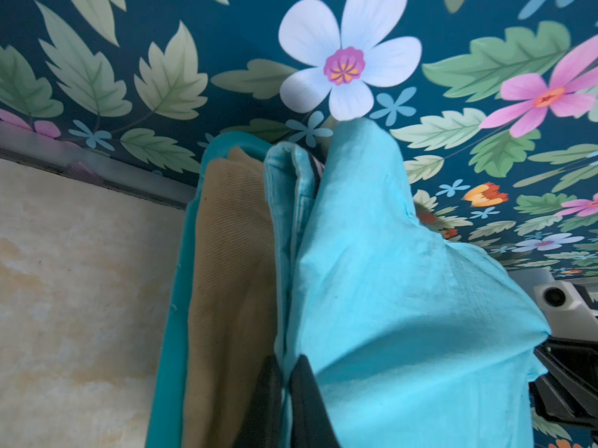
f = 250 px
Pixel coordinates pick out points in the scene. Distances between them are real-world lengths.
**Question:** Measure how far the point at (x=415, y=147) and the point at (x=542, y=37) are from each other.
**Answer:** about 9.5 cm

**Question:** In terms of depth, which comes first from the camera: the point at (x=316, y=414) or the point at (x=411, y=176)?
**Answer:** the point at (x=316, y=414)

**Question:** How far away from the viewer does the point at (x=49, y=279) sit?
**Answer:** about 17.5 cm

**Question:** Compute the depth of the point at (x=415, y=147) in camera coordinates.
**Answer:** about 22.6 cm

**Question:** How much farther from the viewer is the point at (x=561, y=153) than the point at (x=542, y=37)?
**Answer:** about 9.3 cm

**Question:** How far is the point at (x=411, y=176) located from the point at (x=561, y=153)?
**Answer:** about 12.8 cm

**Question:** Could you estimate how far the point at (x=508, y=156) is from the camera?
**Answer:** about 24.0 cm

